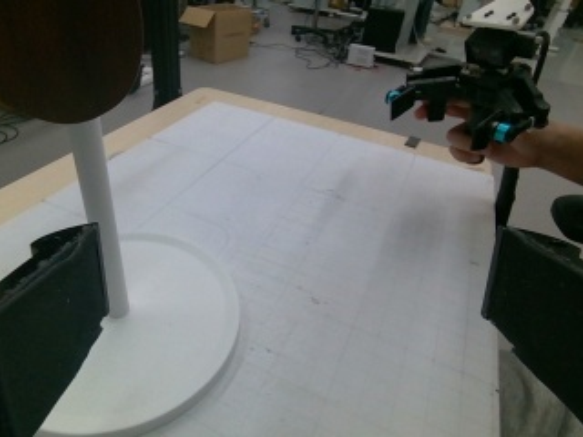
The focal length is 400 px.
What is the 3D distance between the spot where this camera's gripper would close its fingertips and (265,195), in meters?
0.404

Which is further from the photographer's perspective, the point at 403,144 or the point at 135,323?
the point at 403,144

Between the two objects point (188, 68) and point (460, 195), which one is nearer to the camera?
point (460, 195)

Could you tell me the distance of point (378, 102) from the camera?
262.3 cm

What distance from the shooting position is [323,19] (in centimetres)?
422.7

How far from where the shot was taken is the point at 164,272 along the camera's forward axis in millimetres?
370

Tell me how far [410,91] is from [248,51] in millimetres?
3153

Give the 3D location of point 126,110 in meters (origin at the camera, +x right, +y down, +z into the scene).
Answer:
(-0.914, -0.601, 2.114)

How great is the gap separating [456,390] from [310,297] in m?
0.141

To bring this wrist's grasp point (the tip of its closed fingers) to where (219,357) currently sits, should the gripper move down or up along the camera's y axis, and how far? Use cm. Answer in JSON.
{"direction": "down", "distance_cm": 10.2}

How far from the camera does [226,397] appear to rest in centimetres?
29.2

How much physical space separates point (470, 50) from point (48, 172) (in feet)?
1.745

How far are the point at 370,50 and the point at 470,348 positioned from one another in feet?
10.555

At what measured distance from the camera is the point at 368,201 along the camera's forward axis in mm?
537

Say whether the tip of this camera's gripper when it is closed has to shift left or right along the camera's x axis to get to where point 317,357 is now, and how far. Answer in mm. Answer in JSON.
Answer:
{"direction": "right", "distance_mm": 22}

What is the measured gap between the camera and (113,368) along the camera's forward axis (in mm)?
285

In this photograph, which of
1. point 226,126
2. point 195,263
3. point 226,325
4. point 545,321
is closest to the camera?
point 545,321

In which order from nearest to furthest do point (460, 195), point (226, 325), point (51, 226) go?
point (226, 325), point (51, 226), point (460, 195)

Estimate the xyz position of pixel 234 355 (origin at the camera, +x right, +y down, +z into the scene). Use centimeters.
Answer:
(-4.7, 11.3, 32.1)

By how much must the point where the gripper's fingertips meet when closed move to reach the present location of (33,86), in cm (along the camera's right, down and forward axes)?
(-11.0, -6.4, 4.5)

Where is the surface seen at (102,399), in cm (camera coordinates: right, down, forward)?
(-13.2, 12.7, 26.5)

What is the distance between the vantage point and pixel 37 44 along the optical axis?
152 millimetres

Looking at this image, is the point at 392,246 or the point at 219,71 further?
the point at 219,71

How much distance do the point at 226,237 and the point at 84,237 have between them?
1.190 ft

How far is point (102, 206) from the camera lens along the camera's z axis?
0.833 ft

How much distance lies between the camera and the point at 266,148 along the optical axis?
62.1 cm

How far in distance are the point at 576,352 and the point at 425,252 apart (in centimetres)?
40.4
